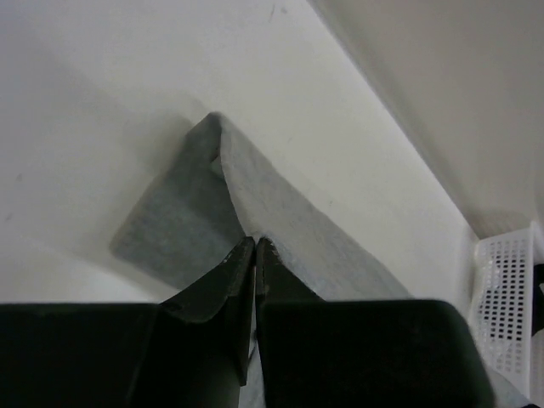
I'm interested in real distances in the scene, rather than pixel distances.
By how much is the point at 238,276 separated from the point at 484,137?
1.823 feet

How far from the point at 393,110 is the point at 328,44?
0.533 feet

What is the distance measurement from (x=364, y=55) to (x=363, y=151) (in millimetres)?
135

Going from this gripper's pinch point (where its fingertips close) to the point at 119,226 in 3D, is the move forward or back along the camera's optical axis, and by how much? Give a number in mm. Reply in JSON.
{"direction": "forward", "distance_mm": 85}

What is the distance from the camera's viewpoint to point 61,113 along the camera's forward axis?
215mm

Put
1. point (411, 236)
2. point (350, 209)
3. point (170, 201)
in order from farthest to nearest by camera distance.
point (411, 236)
point (350, 209)
point (170, 201)

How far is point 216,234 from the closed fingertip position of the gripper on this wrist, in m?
0.134

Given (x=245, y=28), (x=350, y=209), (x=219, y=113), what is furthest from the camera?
(x=350, y=209)

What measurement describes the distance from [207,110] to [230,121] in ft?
0.080

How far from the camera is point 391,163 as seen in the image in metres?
0.492

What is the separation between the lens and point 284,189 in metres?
0.333

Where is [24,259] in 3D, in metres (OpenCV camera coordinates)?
(-0.145, 0.031, 0.197)

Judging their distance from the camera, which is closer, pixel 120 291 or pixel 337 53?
pixel 120 291

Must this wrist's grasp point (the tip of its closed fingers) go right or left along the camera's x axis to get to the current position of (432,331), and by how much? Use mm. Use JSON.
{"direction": "right", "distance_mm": 21}

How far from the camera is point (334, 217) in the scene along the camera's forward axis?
0.394 m

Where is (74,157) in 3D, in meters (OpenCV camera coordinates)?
(-0.127, -0.034, 0.218)

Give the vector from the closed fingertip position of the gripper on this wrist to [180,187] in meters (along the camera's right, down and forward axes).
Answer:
(-0.063, -0.034, 0.115)

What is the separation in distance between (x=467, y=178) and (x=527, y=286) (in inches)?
8.66

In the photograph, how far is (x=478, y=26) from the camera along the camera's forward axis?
0.373 m

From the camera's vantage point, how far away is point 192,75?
11.06 inches

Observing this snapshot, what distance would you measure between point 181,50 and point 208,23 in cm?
4.4

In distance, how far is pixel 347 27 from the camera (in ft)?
1.414

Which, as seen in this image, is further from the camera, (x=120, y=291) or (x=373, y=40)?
(x=373, y=40)

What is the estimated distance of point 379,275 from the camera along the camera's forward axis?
433mm

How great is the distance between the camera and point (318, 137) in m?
0.385

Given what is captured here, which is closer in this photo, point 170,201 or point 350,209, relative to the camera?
point 170,201

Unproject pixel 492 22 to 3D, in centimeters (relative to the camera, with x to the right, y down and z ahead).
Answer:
(25.2, -20.7, 36.4)
